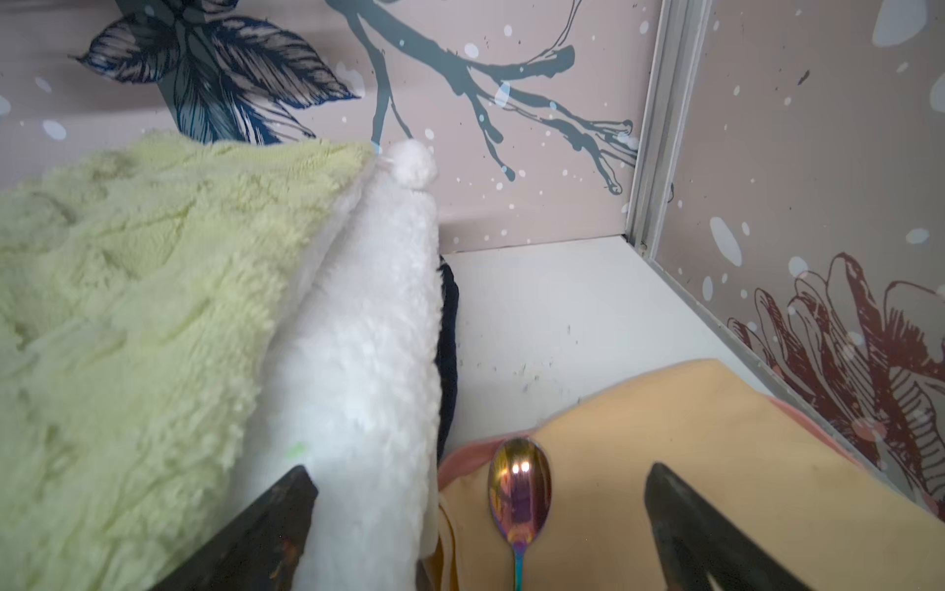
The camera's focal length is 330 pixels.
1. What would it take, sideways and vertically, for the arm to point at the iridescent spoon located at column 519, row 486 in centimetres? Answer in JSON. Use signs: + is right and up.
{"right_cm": 2.6, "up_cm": -9.8}
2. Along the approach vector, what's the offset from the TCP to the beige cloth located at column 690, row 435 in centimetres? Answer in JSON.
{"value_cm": 10.2}
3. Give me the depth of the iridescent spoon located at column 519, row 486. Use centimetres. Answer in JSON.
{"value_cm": 19.9}
